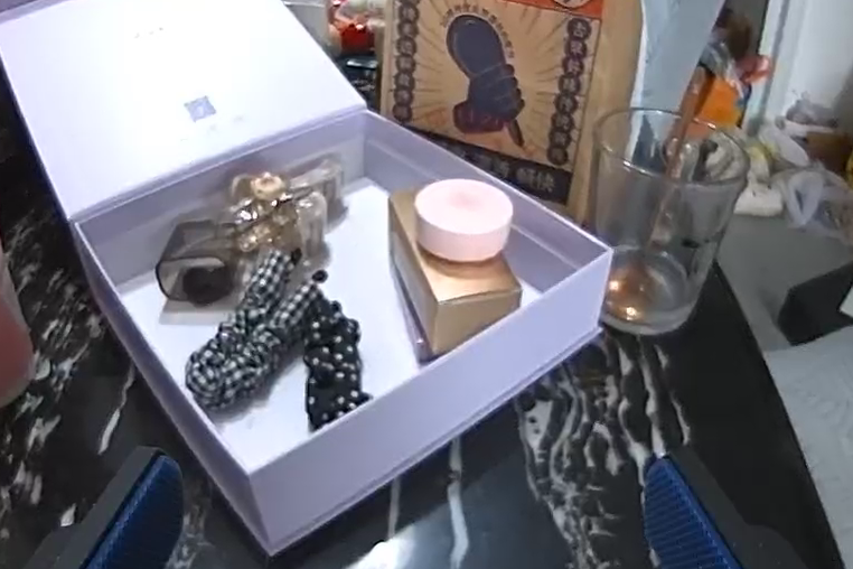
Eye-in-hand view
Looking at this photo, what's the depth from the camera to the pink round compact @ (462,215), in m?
approximately 0.339 metres
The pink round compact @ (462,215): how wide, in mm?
approximately 47 millimetres
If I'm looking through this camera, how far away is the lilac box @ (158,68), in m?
approximately 0.447 metres
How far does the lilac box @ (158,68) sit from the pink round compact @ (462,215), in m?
approximately 0.257 metres
